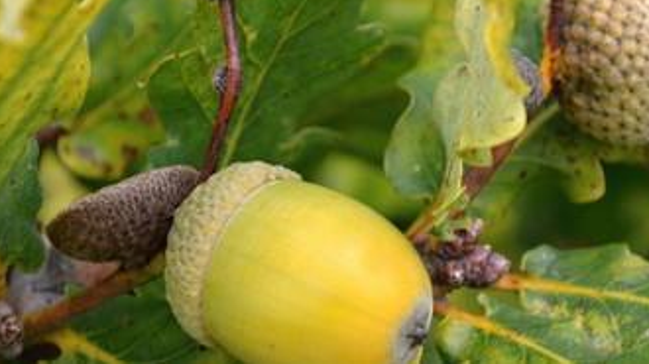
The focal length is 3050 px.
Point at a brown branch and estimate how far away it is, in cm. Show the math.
Position in the image: (87, 300)
Edge pixels: (24, 331), (164, 262)
Apparent size = √((164 - 24)² + (331 - 262)²) = 156 px
Physical size ≈ 1.3 cm
Depth = focal length · physical size / apparent size = 3050 · 1.3 / 156 = 25.4 cm
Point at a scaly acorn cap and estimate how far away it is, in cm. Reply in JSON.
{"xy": [616, 54], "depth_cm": 27.4}
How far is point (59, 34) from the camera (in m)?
0.232
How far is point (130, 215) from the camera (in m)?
0.254
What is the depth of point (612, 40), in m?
0.274
